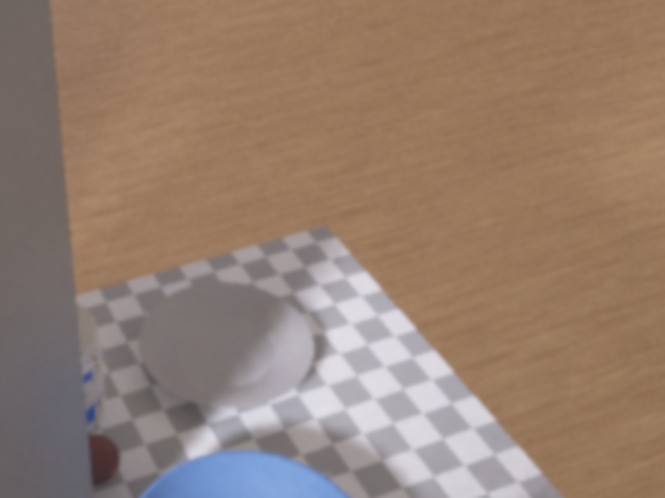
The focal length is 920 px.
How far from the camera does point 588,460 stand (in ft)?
6.277

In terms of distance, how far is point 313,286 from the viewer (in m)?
0.909

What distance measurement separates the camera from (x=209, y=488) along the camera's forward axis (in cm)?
68.4

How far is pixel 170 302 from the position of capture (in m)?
0.846

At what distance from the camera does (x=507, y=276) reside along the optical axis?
7.545 ft
